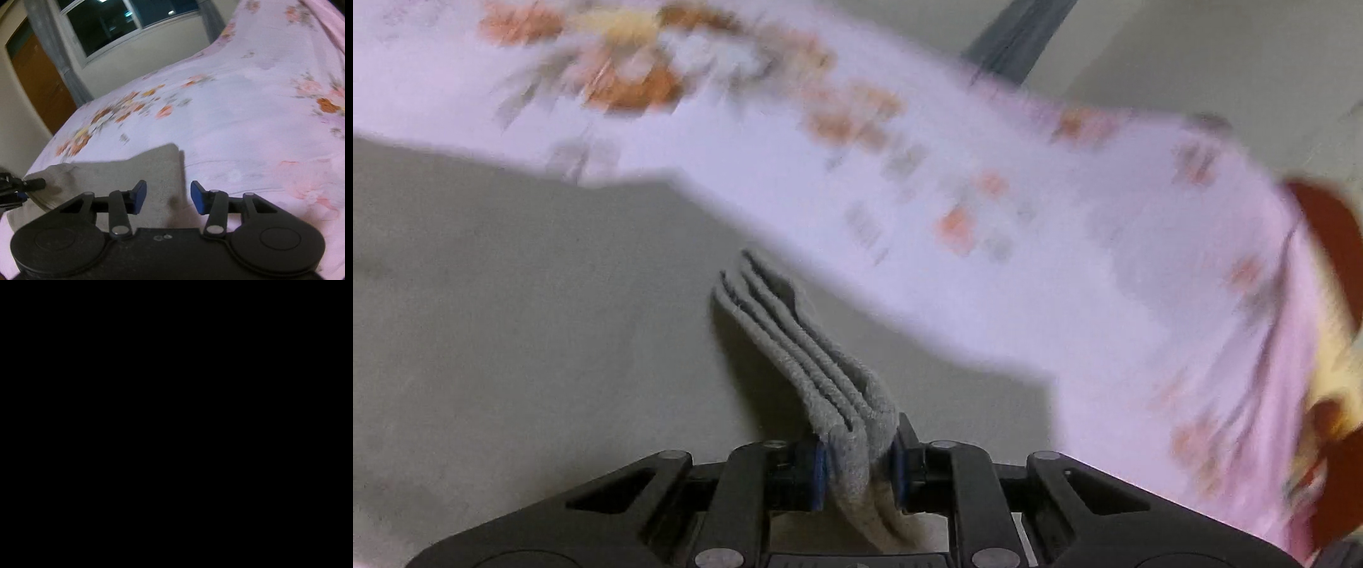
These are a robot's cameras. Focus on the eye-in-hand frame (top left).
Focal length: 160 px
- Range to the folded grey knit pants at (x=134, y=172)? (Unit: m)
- Approximately 0.255 m.
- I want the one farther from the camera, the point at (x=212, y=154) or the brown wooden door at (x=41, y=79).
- The brown wooden door at (x=41, y=79).
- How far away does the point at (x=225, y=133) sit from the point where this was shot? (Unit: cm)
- Approximately 28.1 cm.
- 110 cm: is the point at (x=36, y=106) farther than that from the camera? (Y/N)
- Y.
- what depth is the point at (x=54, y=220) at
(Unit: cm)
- Approximately 5.2 cm.
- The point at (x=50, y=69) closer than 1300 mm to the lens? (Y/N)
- N.
